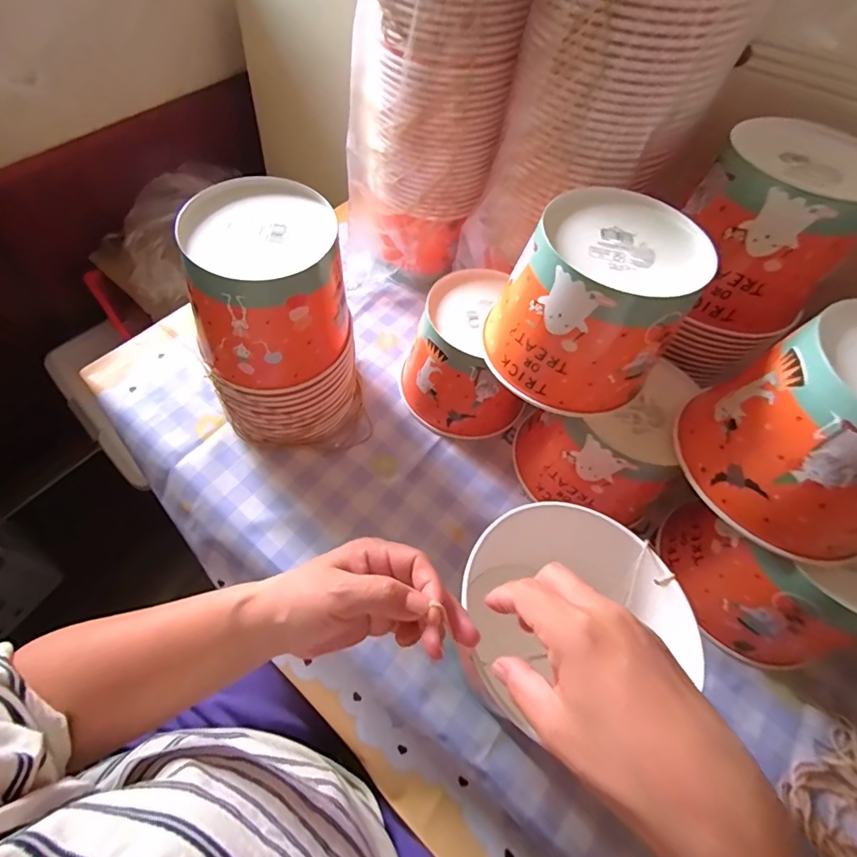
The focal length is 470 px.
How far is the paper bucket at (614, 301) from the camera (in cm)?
40.9
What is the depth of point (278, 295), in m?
0.404
